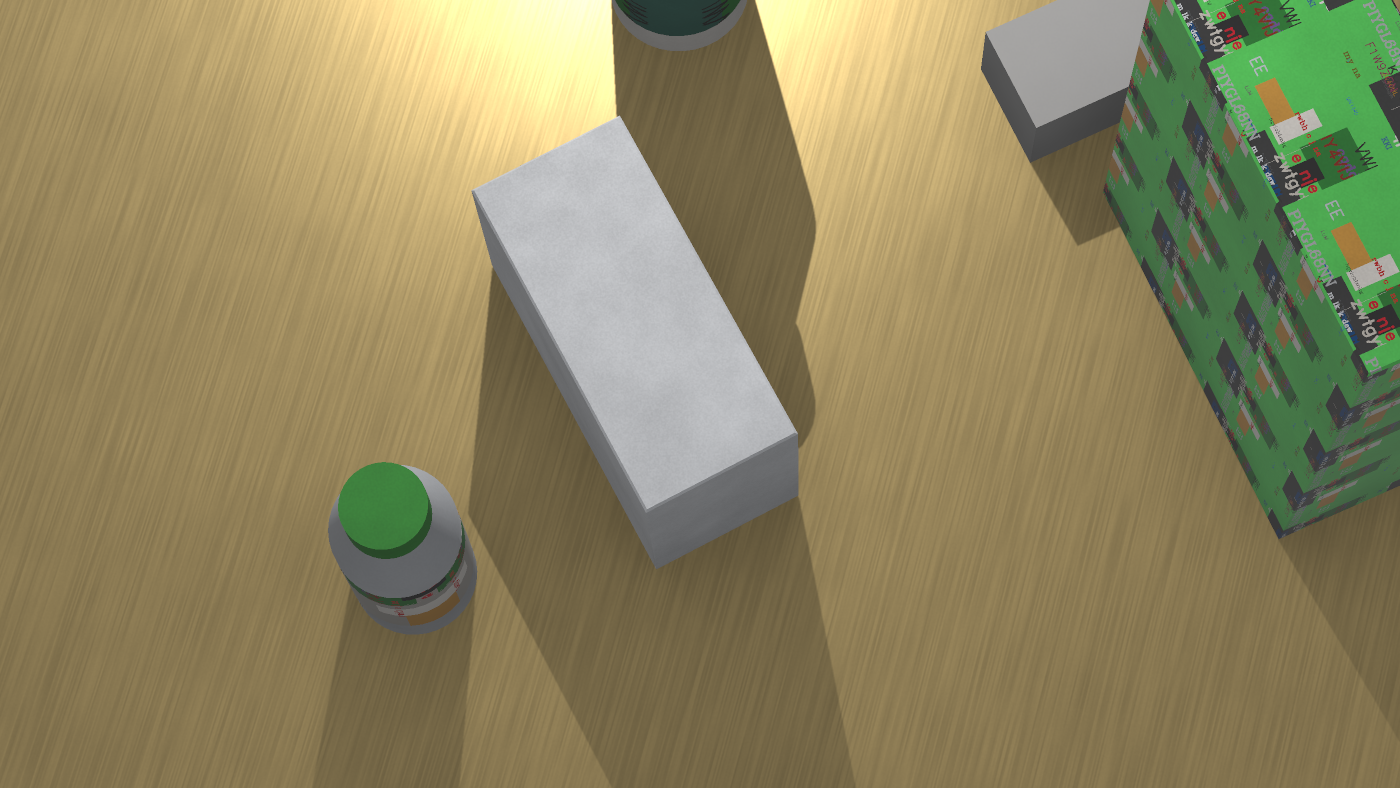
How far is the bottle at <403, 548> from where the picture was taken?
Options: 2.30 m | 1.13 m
1.13 m
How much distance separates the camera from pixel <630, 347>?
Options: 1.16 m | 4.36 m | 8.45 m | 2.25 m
1.16 m
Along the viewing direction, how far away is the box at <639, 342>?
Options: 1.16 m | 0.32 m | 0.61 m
1.16 m
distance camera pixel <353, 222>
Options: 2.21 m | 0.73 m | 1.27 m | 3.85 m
1.27 m
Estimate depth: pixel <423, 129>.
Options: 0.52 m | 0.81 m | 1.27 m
1.27 m
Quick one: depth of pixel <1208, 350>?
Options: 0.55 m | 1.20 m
1.20 m
